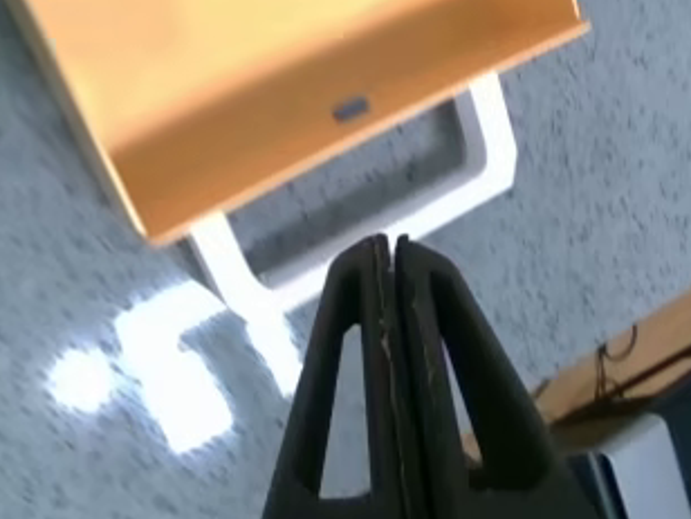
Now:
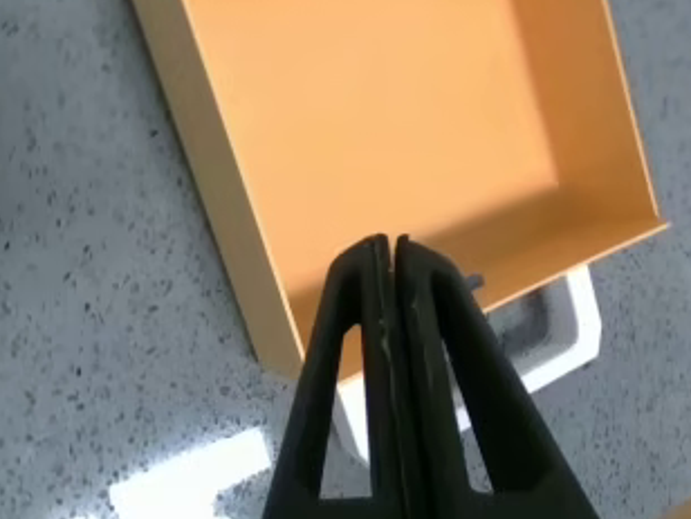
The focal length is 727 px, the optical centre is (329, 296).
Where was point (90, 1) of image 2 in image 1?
out of view
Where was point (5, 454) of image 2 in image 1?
out of view
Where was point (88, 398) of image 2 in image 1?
out of view
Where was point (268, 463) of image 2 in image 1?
[140, 319]
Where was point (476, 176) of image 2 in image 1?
out of view
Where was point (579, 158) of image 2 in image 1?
out of view
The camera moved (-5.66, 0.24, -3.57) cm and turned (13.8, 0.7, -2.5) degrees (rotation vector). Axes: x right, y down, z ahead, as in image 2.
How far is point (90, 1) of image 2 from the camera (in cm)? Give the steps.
Same point in image 1: out of view, so can't triangulate
Depth ~ 29.0 cm
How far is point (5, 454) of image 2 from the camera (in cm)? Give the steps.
Same point in image 1: out of view, so can't triangulate
Depth ~ 27.8 cm
